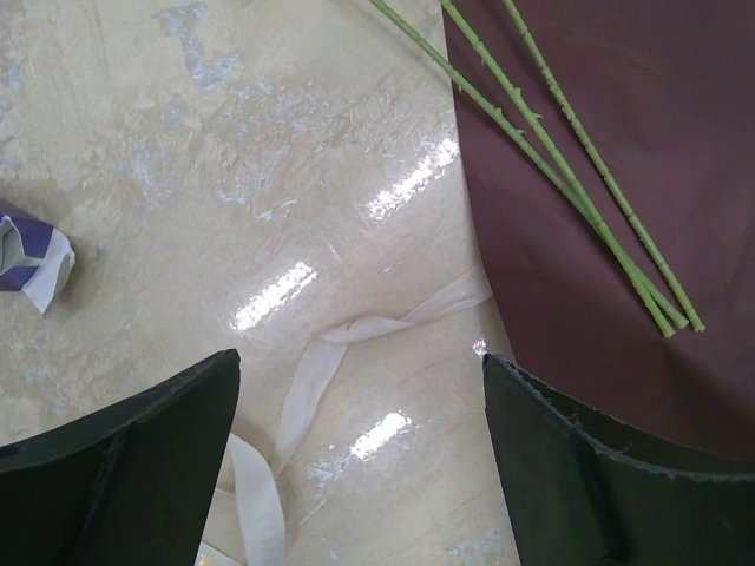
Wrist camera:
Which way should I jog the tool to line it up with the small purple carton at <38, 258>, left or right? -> left
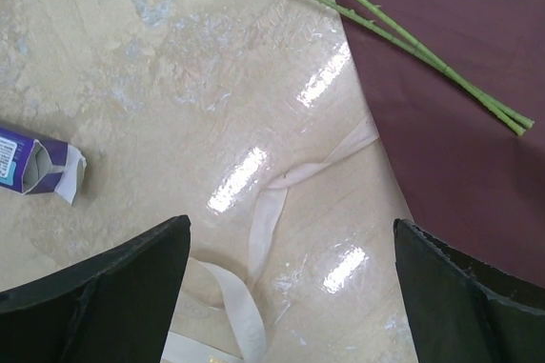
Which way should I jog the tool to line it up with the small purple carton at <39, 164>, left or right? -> left
